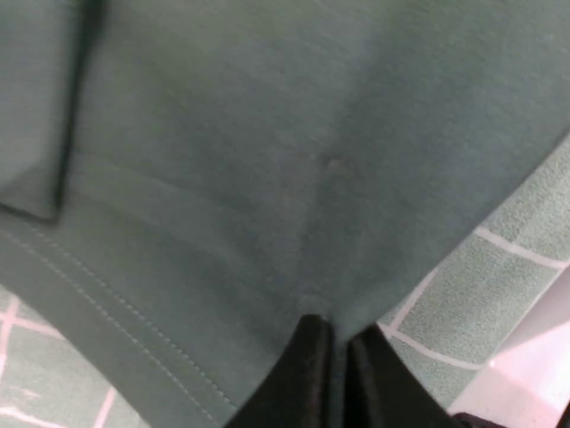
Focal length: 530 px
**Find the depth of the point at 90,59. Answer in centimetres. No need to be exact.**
About 16cm

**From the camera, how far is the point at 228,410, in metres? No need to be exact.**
About 0.17m

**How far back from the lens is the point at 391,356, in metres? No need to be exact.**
About 0.09m

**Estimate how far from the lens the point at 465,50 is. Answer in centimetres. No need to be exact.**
About 14cm

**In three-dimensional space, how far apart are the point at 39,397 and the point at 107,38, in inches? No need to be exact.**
About 6in

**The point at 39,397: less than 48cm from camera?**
Yep

